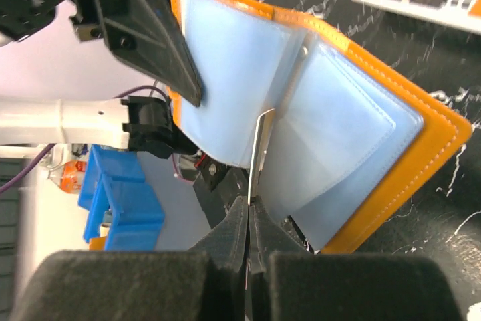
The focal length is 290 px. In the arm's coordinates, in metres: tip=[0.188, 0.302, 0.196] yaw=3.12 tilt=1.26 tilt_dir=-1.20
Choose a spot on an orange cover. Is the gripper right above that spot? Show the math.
Orange cover: pixel (419, 155)
Going straight down, the gripper lands at: (402, 208)
Gap right in the picture ≈ 0.075 m
Gap up in the picture ≈ 0.015 m
Picture right, in the arm's axes = (cos(yaw), sin(yaw)) = (cos(3.12), sin(3.12)) = (-1.000, 0.022)
Picture up, in the arm's axes = (-sin(yaw), cos(yaw)) = (-0.022, -1.000)
Move = gap right * picture right + gap up * picture up = 0.075 * (-1.000, 0.022) + 0.015 * (-0.022, -1.000) = (-0.075, -0.013) m
Goal = tip + move = (0.188, 0.302) + (-0.075, -0.013) = (0.113, 0.289) m
Length of the move = sqrt((-0.075)^2 + (-0.013)^2) = 0.076 m
Lined up (within 0.02 m)? 0.076 >= 0.02, so no
